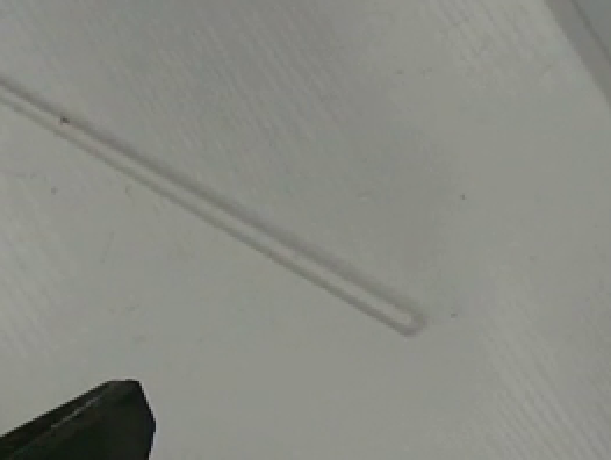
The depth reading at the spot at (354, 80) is 0.34 m.
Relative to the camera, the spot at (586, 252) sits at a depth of 0.33 m.
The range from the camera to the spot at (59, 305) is 0.35 m.
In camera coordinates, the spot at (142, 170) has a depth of 0.34 m.
